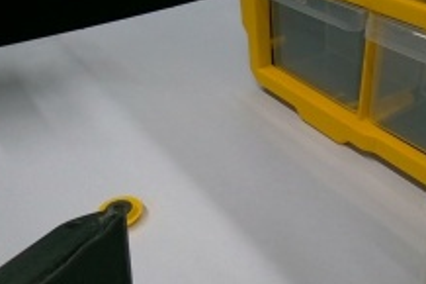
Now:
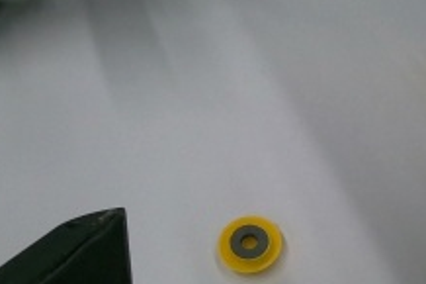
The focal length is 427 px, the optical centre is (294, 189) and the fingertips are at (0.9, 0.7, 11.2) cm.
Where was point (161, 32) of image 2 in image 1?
[42, 106]
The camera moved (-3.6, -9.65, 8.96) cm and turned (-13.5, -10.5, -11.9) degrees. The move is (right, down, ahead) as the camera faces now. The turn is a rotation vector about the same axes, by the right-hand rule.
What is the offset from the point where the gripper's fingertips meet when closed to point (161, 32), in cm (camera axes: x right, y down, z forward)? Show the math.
In image 1: (42, 106)
Lens distortion: small
With the camera's turn undone = (42, 106) rotated by (13.5, 10.5, 11.9) degrees = (153, -37)
Shift in y = -37 - 32 = -69 px
Pixels from centre = -37 - 189 = -226 px
Depth = (focal length * move down - pixels from centre * move ahead) / shift = (427 * (-9.65) - (-226) * 8.96) / (-69) = (-4120.55 - (-2024.96)) / (-69) = -2095.59 / (-69) = 30.4 cm
Right of the camera ≈ -9.6 cm
Down from the camera ≈ -11.3 cm
Offset = (right, down, depth) - fingertips = (-9.6, -11.3, 30.4) - (0.9, 0.7, 11.2) = (-10.5, -12.0, 19.2) cm
Would the fingertips close on that exact spot? no
